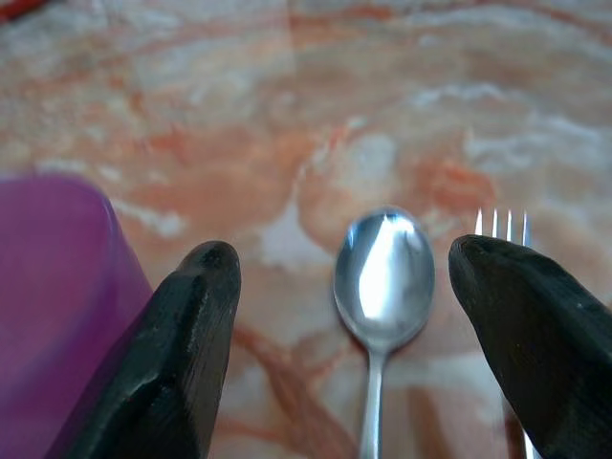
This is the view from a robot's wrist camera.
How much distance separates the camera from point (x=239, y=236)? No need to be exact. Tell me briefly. Seen from the camera, point (x=239, y=236) lies at a depth of 7 inches.
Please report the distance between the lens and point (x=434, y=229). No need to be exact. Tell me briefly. The distance from the camera to point (x=434, y=229) is 7 inches.
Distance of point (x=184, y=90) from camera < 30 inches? Yes.
